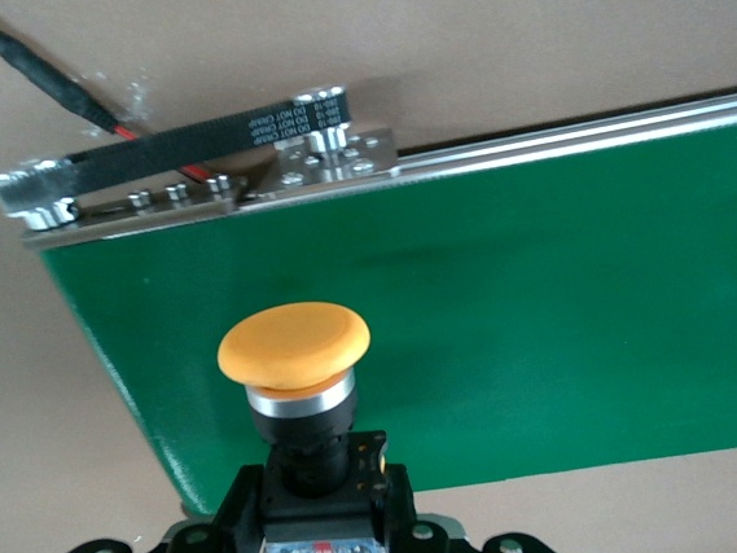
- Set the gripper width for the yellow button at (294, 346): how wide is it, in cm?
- 3.9 cm
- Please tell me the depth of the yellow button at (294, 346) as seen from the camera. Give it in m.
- 0.123 m
